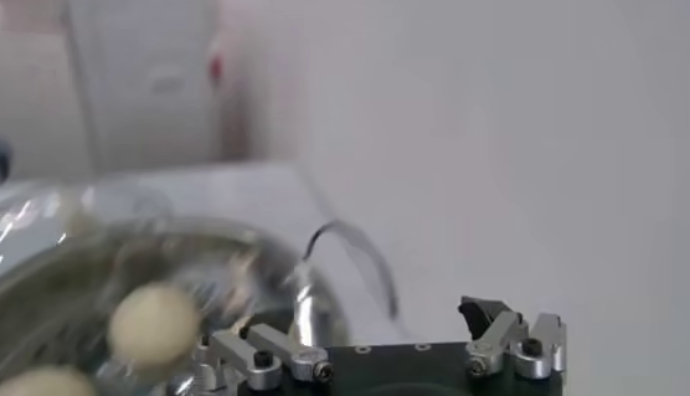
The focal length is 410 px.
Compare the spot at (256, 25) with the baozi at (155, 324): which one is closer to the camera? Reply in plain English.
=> Weighing the spot at (256, 25) against the baozi at (155, 324) for camera distance, the nearer is the baozi at (155, 324).
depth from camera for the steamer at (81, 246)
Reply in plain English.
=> From where the picture was taken, the steamer at (81, 246) is about 390 mm away.
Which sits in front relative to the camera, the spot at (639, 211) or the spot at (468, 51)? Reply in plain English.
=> Of the two, the spot at (639, 211) and the spot at (468, 51), the one nearest the camera is the spot at (639, 211).
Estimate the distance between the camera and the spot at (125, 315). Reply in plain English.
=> The depth at the spot at (125, 315) is 380 mm.
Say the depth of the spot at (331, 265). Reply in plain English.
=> Looking through the camera, the spot at (331, 265) is about 713 mm away.
